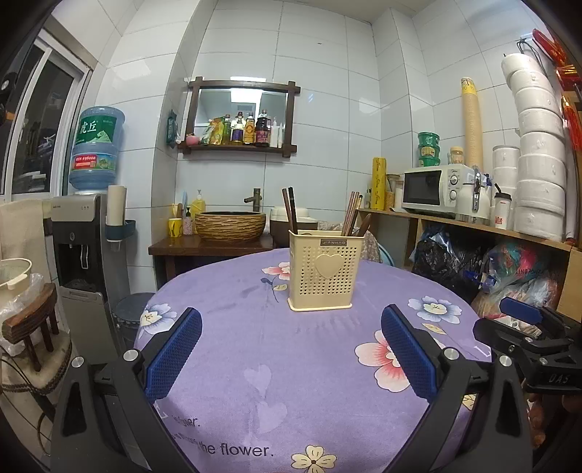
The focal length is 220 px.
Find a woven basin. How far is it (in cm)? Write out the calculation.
Location: (213, 225)
Edge pixels: (230, 211), (230, 241)
Apparent span = 241 − 211 = 30 px
True span ≈ 13.7 cm
Distance from the camera = focal length × true span / apparent span = 220 × 13.7 / 30 = 100.5 cm
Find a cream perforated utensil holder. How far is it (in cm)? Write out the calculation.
Location: (324, 258)
Edge pixels: (290, 270), (357, 272)
Apparent span = √((357 − 290)² + (272 − 270)²) = 67 px
True span ≈ 13.5 cm
Distance from the camera = focal length × true span / apparent span = 220 × 13.5 / 67 = 44.3 cm
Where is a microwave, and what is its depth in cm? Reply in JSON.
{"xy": [431, 189], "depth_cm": 98.1}
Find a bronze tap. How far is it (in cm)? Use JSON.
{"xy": [255, 199], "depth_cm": 131.3}
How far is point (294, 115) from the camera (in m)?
1.357
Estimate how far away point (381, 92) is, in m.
1.415
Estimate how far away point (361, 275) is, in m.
0.649
